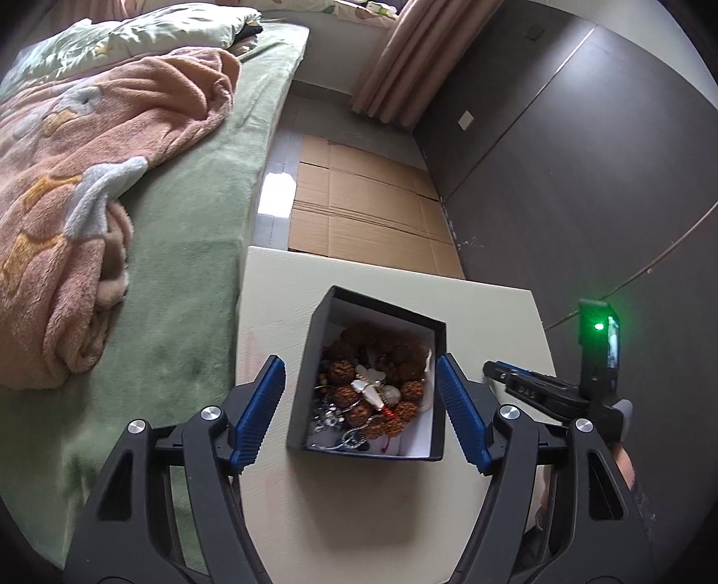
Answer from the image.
**Order the spot at column 184, row 494 and the spot at column 320, row 279 by distance to the camera: which is closest?**
The spot at column 184, row 494

**I'm wondering how far the spot at column 184, row 494 is from the spot at column 437, row 326. I need it in mm.**
253 mm

**Which has the lower depth value, the spot at column 404, row 282 or the spot at column 437, row 326?**
The spot at column 437, row 326

**Give me the range from the camera to the spot at column 391, row 83. I need it in mm.**
1183 mm

**Estimate the camera's range to the spot at column 441, row 242. I need it in mm.**
1126 mm

